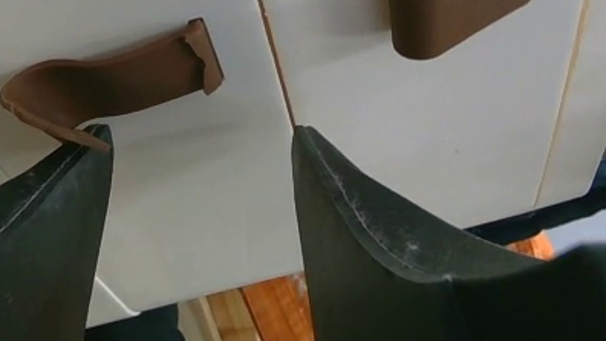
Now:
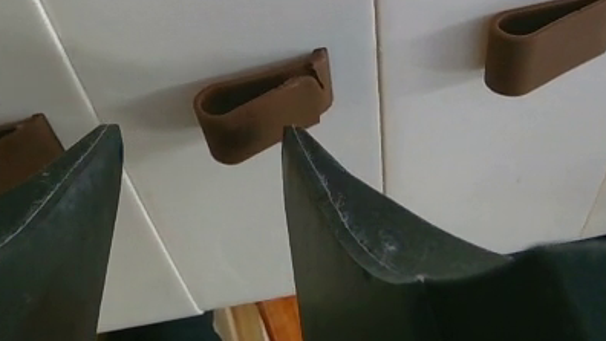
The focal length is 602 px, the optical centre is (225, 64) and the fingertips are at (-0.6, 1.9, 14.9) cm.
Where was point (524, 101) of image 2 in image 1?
[441, 64]
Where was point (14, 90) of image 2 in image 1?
out of view
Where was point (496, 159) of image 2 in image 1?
[425, 131]
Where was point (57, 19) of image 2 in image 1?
out of view
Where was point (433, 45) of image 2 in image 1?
[328, 6]
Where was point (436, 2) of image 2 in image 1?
out of view
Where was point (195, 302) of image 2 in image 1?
[123, 303]
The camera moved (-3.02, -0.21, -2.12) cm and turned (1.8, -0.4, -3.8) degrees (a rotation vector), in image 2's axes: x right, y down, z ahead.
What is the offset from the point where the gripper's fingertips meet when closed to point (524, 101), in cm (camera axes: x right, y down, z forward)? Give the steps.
In image 1: (441, 64)
Lens distortion: small
Corrected for the turn = (441, 64) rotated by (-1.8, 0.4, 3.8) degrees = (445, 97)
Shift in x = 445 - 524 = -79 px
Pixels from centre = 445 - 225 = 220 px
Depth = (focal length * move right - pixels from centre * move ahead) / shift = (602 * (-3.02) - 220 * (-2.12)) / (-79) = (-1818.04 - (-466.4)) / (-79) = -1351.64 / (-79) = 17.1 cm
Right of the camera = (x - centre x) * depth / focal length = (524 - 225) * 17.1 / 602 = 8.5 cm
Down from the camera = (y - centre y) * depth / focal length = (101 - 64) * 17.1 / 602 = 1.1 cm
From the fingertips = (right, down, depth) - fingertips = (8.5, 1.1, 17.1) - (-0.6, 1.9, 14.9) = (9.1, -0.8, 2.2) cm
Is that point where the fingertips would close? no
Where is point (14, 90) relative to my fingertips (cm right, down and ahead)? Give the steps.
In image 1: out of view, so can't triangulate
Depth by eye ~ 15.6 cm
Right of the camera = (x - centre x) * depth / focal length = (14 - 225) * 15.6 / 602 = -5.5 cm
Down from the camera = (y - centre y) * depth / focal length = (90 - 64) * 15.6 / 602 = 0.7 cm
From the fingertips = (right, down, depth) - fingertips = (-5.5, 0.7, 15.6) - (-0.6, 1.9, 14.9) = (-4.9, -1.2, 0.7) cm
Is that point where the fingertips would close? maybe
